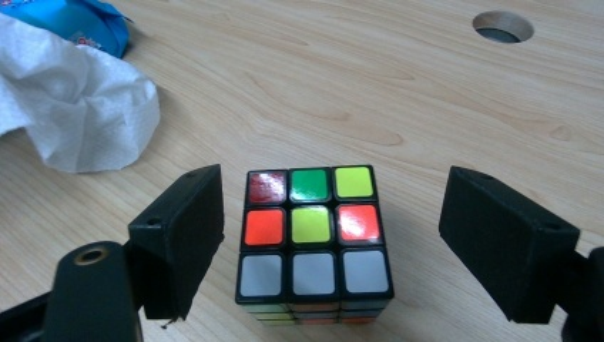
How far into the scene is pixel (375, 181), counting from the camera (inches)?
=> Around 4.6 inches.
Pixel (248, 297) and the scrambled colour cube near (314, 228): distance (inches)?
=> Around 1.3 inches.
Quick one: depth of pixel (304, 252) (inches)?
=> Around 4.5 inches.
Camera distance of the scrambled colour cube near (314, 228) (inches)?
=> Around 4.7 inches.
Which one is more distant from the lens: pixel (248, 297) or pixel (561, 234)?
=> Pixel (248, 297).
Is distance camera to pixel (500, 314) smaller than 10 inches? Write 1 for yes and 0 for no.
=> 1
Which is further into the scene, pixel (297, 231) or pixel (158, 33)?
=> Pixel (158, 33).
